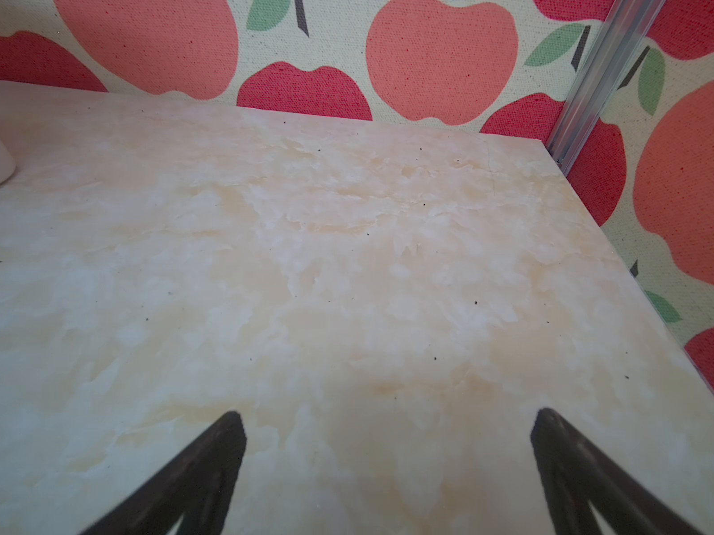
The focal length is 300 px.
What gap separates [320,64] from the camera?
370 mm

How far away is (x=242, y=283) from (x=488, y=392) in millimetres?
175

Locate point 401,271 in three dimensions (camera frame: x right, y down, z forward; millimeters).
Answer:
(37, 3, 232)

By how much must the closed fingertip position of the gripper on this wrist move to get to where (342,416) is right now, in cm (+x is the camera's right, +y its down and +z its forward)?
(-1.6, 2.9, 7.1)

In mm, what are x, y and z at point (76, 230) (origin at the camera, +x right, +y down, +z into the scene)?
(-209, -27, 248)

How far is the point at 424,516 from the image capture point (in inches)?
5.50

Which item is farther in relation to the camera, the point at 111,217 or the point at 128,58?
the point at 128,58

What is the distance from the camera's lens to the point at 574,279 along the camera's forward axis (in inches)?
9.07

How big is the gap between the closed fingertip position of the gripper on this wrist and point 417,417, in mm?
81

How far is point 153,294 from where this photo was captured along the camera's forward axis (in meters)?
0.21

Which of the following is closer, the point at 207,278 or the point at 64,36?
the point at 207,278

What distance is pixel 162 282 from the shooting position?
0.22 metres

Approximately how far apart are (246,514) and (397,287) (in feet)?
0.47

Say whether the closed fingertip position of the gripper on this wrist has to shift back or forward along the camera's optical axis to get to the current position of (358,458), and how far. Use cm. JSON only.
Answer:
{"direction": "forward", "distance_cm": 5.9}

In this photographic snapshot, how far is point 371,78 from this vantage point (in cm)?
37.7

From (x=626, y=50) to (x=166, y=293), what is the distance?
0.51 meters

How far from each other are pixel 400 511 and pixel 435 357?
0.08 metres

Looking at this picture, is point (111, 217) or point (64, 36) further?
point (64, 36)

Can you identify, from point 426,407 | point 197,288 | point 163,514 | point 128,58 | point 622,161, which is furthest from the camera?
point 128,58

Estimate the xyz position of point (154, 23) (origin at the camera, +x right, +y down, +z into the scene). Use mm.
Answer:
(-228, -260, 357)

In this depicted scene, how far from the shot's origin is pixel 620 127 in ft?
1.04

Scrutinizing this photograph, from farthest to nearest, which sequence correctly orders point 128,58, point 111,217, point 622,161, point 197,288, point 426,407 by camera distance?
point 128,58 > point 622,161 > point 111,217 > point 197,288 > point 426,407

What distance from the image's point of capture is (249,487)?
14.8 centimetres

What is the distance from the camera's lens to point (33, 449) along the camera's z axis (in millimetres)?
158

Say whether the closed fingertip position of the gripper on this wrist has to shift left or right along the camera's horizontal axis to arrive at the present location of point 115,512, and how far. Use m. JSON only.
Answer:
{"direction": "left", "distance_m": 0.055}

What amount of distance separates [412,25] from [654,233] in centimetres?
34.0

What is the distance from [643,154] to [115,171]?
20.85 inches
